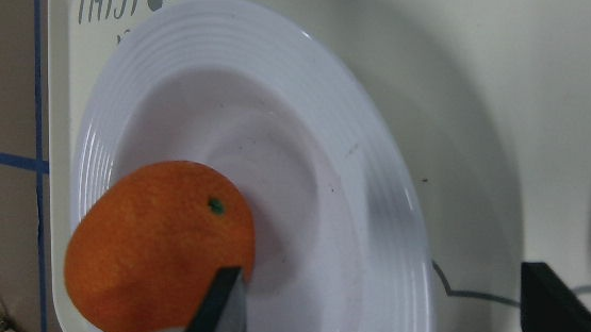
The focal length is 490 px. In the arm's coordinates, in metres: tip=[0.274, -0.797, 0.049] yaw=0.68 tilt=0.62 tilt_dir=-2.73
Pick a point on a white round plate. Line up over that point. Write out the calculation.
White round plate: pixel (218, 84)
Going straight down, the gripper lands at: (391, 277)
Offset right in the picture ≈ -0.088 m
Offset up in the picture ≈ 0.071 m
Picture right, in the arm's axes = (cos(yaw), sin(yaw)) = (cos(0.68), sin(0.68)) = (0.778, 0.629)
Picture up, in the arm's axes = (-sin(yaw), cos(yaw)) = (-0.629, 0.778)
Move = offset right · picture right + offset up · picture up = -0.088 · (0.778, 0.629) + 0.071 · (-0.629, 0.778) = (-0.113, 0.000) m
Goal = tip + move = (0.274, -0.797) + (-0.113, 0.000) = (0.161, -0.797) m
Distance to move = √((-0.113)² + 0.000²) = 0.113 m
Already lined up (within 0.02 m)? 0.113 ≥ 0.02, so no
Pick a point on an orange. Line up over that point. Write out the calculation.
Orange: pixel (147, 250)
Going straight down, the gripper lands at: (391, 277)
Offset right in the picture ≈ -0.090 m
Offset up in the picture ≈ 0.005 m
Picture right, in the arm's axes = (cos(yaw), sin(yaw)) = (cos(0.68), sin(0.68)) = (0.778, 0.629)
Picture up, in the arm's axes = (-sin(yaw), cos(yaw)) = (-0.629, 0.778)
Move = offset right · picture right + offset up · picture up = -0.090 · (0.778, 0.629) + 0.005 · (-0.629, 0.778) = (-0.073, -0.053) m
Goal = tip + move = (0.274, -0.797) + (-0.073, -0.053) = (0.201, -0.850) m
Distance to move = √((-0.073)² + (-0.053)²) = 0.090 m
Already lined up (within 0.02 m)? 0.090 ≥ 0.02, so no
